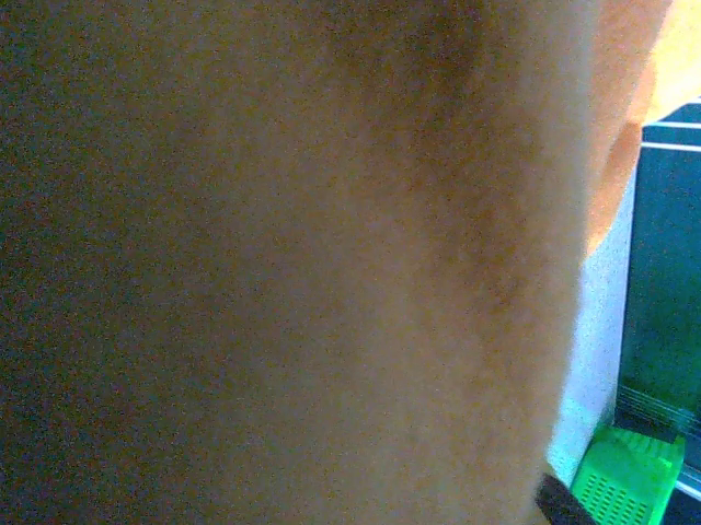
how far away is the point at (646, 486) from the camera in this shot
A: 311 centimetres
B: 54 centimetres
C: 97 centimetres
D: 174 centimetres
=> B
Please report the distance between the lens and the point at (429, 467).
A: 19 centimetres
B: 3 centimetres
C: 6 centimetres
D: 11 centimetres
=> C
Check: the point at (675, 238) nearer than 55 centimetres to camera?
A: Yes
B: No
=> A
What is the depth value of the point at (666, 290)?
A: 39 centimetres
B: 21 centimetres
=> A
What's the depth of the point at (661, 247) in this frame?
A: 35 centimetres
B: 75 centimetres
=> A
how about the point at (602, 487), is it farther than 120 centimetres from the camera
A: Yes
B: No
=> B
